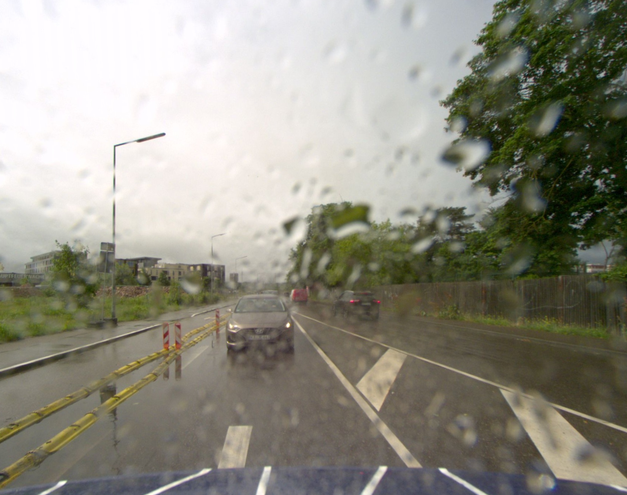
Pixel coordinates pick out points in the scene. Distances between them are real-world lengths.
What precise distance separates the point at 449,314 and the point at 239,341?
1470 cm

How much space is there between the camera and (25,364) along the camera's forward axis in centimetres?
659

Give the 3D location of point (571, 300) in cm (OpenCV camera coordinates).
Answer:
(907, 202, 1345)

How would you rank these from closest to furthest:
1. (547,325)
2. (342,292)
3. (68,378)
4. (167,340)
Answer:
1. (68,378)
2. (167,340)
3. (547,325)
4. (342,292)

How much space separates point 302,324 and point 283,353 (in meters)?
7.48

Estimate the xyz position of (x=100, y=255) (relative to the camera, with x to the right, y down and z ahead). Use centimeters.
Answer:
(-878, 26, 1304)

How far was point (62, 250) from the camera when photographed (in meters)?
23.2

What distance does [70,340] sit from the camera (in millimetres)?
10021

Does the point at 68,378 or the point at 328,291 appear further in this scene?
the point at 328,291

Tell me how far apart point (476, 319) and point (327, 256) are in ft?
77.4

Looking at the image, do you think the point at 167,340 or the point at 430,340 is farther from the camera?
the point at 430,340

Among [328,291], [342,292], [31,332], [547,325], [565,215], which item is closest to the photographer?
[31,332]

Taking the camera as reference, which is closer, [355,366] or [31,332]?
[355,366]

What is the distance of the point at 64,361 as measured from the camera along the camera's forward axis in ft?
24.2

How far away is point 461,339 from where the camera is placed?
18.9 metres

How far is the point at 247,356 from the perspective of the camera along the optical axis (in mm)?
8482

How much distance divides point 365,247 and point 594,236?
49.9 feet

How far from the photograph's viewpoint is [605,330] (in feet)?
40.0

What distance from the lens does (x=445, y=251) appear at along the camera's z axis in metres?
71.3

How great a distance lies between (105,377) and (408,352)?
7.57 m

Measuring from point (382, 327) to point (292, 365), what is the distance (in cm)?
844

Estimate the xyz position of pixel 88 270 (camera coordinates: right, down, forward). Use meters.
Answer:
(-17.13, 1.66, 23.84)

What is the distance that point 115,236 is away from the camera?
1491 centimetres
